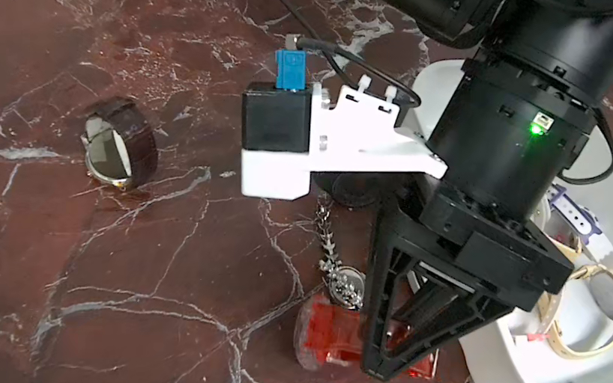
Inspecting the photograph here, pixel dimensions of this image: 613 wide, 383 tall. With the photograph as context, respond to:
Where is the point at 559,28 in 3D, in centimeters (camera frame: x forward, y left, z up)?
(19.3, -10.1, 6.2)

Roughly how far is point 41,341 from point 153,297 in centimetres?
6.0

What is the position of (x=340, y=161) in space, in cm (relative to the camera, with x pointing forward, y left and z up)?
(21.8, -1.5, 1.3)

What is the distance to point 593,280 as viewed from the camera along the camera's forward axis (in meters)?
0.385

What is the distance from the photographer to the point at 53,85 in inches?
14.05

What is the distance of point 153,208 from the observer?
336mm

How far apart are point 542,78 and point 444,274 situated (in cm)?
8.7

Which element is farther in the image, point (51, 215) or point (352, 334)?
point (51, 215)

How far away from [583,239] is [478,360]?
0.411 ft

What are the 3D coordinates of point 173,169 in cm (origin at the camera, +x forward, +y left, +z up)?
(35.2, 9.2, 1.6)

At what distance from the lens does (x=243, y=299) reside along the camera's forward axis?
32.4 centimetres

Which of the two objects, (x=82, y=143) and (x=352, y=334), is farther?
(x=82, y=143)

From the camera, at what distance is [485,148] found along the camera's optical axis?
0.691 feet

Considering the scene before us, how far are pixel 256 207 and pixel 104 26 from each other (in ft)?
0.614

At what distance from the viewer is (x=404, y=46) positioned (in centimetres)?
47.2

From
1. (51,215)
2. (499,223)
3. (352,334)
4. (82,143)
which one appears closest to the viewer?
(499,223)

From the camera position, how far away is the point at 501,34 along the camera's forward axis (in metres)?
0.211

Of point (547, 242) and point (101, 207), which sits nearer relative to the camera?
point (547, 242)

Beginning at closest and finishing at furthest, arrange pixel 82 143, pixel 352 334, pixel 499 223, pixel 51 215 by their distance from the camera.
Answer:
pixel 499 223 < pixel 352 334 < pixel 51 215 < pixel 82 143

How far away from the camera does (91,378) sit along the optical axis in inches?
11.15

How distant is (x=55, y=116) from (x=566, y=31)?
317 mm

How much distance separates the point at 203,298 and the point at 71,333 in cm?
7.3

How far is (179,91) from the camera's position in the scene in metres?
0.382
